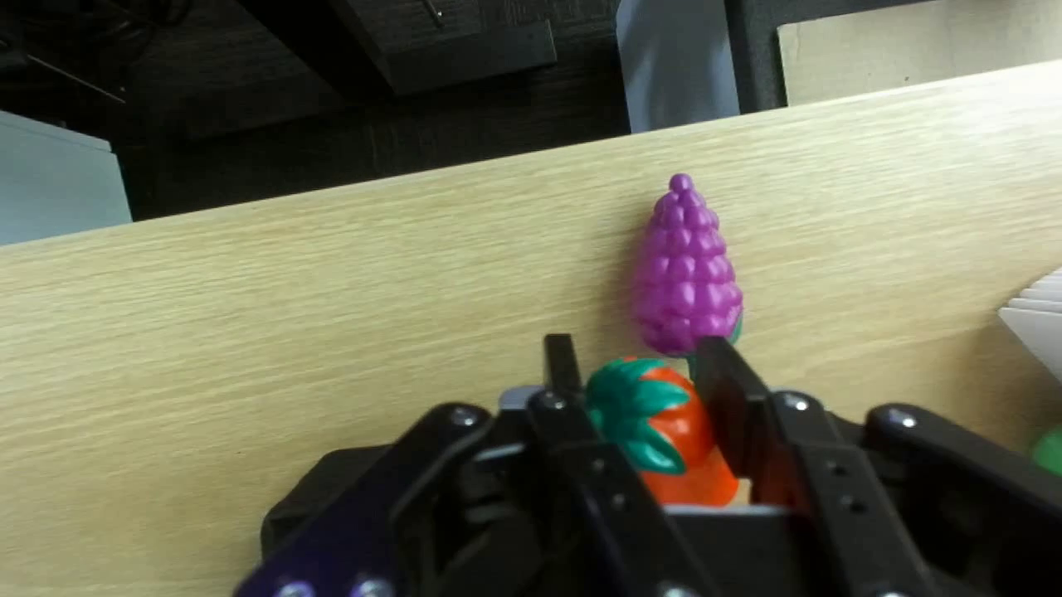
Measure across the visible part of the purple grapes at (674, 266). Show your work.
Real span: about 3.9 cm
Edge pixels: (633, 280), (726, 250)
Span in pixels = sqrt((726 - 633)^2 + (280 - 250)^2) = 98 px
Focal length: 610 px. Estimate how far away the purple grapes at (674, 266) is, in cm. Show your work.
Depth = focal length * real span / span in pixels = 610 * 3.9 / 98 = 24.3 cm
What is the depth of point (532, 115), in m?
1.073
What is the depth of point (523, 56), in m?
1.015
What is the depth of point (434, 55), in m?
1.020
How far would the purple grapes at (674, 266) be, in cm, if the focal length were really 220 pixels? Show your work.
Depth = focal length * real span / span in pixels = 220 * 3.9 / 98 = 8.8 cm
